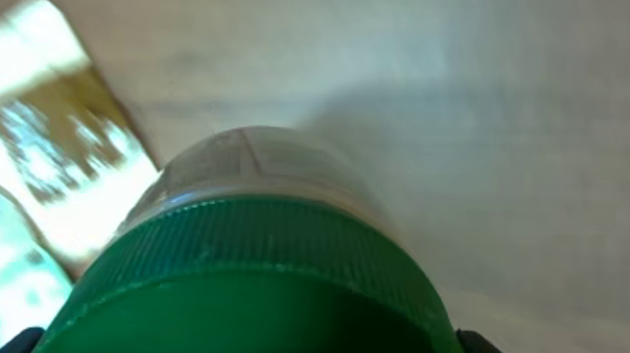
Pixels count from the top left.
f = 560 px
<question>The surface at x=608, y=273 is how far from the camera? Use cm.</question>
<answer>Its depth is about 32.0 cm.</answer>
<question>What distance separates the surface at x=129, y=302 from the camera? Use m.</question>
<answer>0.062 m or so.</answer>
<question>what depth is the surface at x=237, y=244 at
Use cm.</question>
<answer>6.6 cm from the camera.</answer>
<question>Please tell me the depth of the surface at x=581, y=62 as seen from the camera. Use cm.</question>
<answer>The depth is 31.3 cm.</answer>
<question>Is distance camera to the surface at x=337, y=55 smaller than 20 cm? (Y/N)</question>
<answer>N</answer>
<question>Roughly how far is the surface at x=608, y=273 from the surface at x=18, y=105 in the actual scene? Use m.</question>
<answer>I get 0.341 m.</answer>
